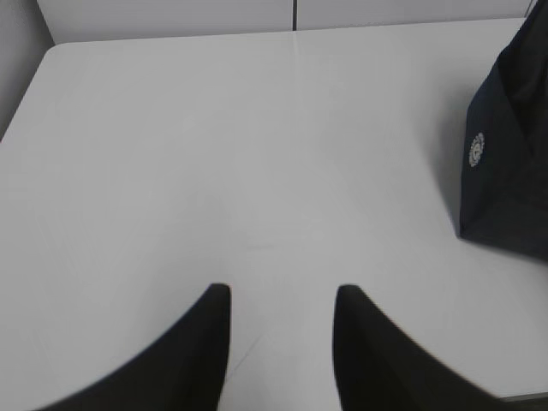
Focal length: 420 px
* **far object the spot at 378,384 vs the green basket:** not found
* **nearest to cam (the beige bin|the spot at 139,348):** no beige bin in this image
* **distance camera to the spot at 359,123 (centimetres):** 54
* **distance from camera to the small round badge (centimetres):** 42
* **camera depth of the spot at 234,351 (centimetres):** 34
